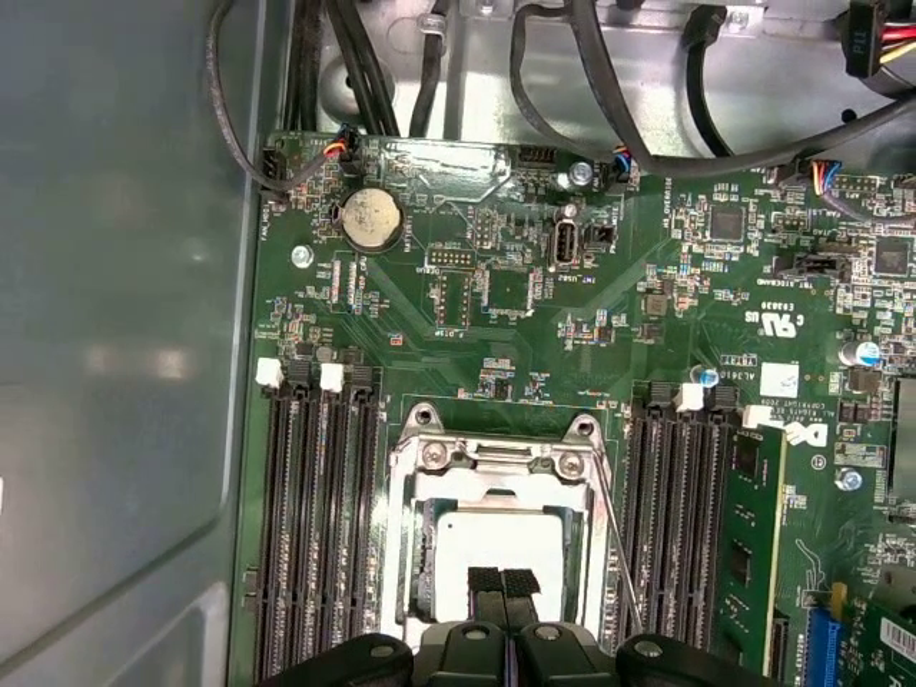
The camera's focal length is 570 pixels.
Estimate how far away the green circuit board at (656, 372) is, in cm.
20.0
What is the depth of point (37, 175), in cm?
10.1
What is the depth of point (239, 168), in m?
0.186
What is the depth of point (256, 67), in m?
0.190
